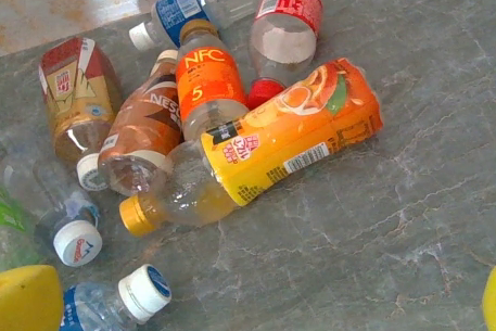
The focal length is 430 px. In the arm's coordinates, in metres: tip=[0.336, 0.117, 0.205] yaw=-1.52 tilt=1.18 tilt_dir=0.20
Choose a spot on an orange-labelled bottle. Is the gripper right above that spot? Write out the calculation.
Orange-labelled bottle: pixel (289, 134)
Going straight down, the gripper lands: below the picture
Gap right in the picture: about -0.034 m
Gap up in the picture: about 0.153 m
Picture right, in the arm's axes = (cos(yaw), sin(yaw)) = (cos(-1.52), sin(-1.52)) = (0.051, -0.999)
Picture up, in the arm's axes = (-sin(yaw), cos(yaw)) = (0.999, 0.051)
Move = gap right * picture right + gap up * picture up = -0.034 * (0.051, -0.999) + 0.153 * (0.999, 0.051) = (0.151, 0.042) m
Goal = tip + move = (0.336, 0.117) + (0.151, 0.042) = (0.487, 0.159) m
Distance to move = sqrt(0.151^2 + 0.042^2) = 0.157 m
Lined up (within 0.02 m)? 0.157 >= 0.02, so no
